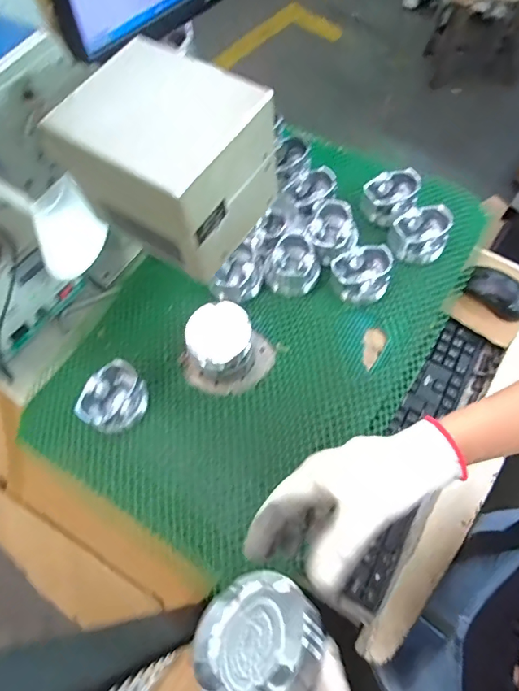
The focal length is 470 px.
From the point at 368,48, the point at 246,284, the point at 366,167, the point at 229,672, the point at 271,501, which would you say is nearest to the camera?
the point at 229,672

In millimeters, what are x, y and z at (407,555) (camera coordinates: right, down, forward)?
(193, 273, 609)

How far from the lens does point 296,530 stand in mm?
391

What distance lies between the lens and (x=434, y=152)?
6.518 feet

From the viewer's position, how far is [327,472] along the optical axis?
34.0cm

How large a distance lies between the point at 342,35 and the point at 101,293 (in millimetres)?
1811

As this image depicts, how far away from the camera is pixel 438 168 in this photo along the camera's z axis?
2.017 meters

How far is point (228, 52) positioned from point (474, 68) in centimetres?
101.5

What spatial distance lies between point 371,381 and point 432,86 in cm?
187.1

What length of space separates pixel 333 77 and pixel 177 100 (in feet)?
6.219

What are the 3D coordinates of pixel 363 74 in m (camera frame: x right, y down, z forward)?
(0.429, -1.123, 1.941)

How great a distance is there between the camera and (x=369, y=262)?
676 mm

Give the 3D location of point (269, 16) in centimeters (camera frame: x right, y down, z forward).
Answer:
(4.3, -139.6, 198.9)

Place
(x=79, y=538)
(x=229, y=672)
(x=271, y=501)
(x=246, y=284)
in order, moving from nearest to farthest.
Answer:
(x=229, y=672)
(x=271, y=501)
(x=246, y=284)
(x=79, y=538)

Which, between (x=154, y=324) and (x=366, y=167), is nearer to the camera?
(x=154, y=324)

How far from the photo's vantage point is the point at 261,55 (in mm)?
1801

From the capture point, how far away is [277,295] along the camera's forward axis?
2.232 ft

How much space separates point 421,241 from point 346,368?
218mm

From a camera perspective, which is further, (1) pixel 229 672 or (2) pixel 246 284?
(2) pixel 246 284

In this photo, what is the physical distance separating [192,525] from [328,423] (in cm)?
20.7

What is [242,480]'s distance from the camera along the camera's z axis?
1.900 ft

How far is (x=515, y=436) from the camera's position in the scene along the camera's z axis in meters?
0.343
